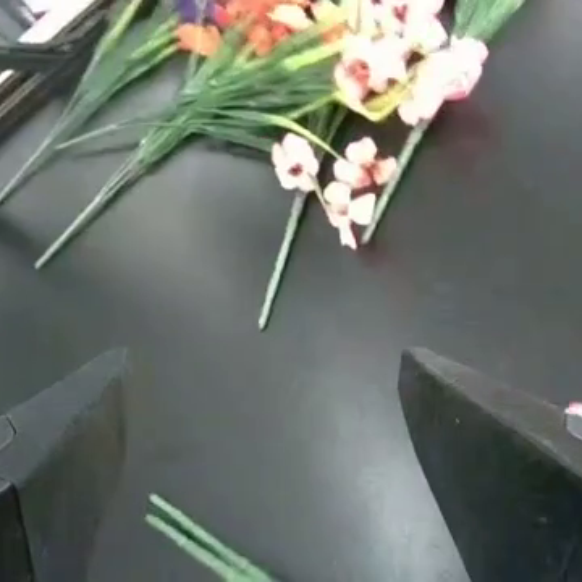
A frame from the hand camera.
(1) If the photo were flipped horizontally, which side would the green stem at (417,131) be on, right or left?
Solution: left
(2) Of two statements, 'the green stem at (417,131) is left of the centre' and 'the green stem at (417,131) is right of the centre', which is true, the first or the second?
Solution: the second
